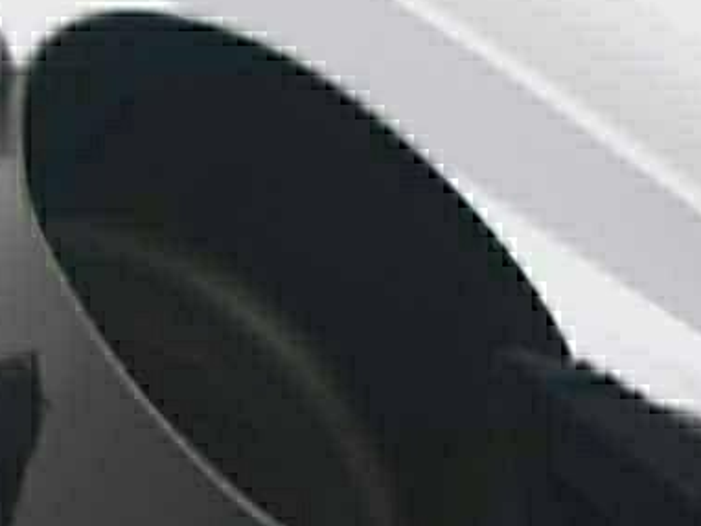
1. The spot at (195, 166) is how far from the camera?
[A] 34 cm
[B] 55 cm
B
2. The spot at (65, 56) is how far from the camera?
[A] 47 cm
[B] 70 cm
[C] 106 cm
A
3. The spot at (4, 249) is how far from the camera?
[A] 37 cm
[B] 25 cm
A
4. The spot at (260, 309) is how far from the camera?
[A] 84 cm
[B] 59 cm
B
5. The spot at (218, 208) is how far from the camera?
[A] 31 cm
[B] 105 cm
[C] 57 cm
C
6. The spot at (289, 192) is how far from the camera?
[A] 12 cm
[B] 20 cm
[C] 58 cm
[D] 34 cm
C
